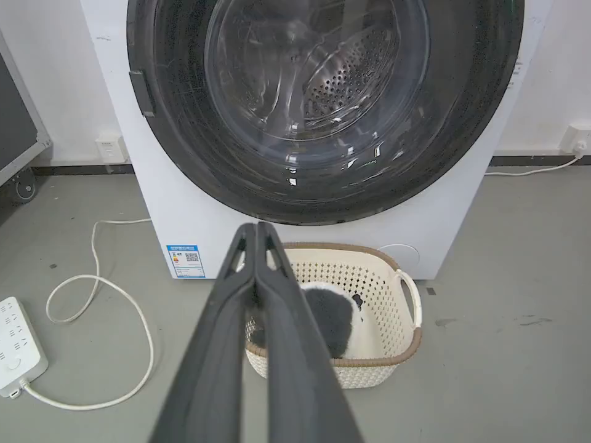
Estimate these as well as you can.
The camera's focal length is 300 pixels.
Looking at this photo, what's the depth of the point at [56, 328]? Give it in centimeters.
62.5 centimeters
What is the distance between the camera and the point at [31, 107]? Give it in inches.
37.1 inches
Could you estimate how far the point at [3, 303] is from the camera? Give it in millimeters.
637 millimeters
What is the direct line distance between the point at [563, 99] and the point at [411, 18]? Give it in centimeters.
94.6 centimeters
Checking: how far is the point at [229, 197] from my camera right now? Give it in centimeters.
50.0 centimeters
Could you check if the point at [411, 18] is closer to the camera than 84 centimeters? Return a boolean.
True
